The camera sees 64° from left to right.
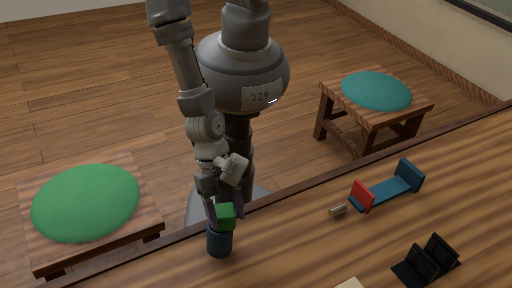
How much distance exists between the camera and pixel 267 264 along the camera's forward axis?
1024 millimetres

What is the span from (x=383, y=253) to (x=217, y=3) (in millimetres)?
3548

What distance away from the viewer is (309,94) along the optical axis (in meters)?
2.99

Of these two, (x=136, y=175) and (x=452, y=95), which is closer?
(x=136, y=175)

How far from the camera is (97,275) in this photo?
3.188 feet

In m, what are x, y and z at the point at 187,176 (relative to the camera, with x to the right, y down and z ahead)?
(-0.386, 0.183, 2.298)

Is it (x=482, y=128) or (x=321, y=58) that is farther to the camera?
(x=321, y=58)

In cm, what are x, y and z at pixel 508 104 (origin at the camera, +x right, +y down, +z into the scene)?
(100.5, -15.7, 162.5)

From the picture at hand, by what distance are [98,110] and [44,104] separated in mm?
364

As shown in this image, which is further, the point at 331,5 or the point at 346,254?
the point at 331,5

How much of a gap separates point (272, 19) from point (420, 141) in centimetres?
278.9

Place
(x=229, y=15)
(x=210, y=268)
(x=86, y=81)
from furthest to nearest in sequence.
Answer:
(x=86, y=81), (x=229, y=15), (x=210, y=268)

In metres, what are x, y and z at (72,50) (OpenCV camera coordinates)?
(-1.456, -0.742, 3.238)

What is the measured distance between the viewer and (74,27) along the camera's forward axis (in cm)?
352.7

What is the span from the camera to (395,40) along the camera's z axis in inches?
142.66

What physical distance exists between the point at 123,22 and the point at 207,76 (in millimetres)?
2804

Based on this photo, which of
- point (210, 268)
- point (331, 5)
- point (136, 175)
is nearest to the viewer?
point (210, 268)

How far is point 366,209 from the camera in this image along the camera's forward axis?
1160 mm

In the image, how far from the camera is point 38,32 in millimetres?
3420

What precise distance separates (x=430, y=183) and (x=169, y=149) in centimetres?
159.1

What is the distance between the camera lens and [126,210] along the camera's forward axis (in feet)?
5.05

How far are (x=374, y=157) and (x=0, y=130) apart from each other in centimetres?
225.8

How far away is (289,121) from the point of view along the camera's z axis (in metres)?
2.74
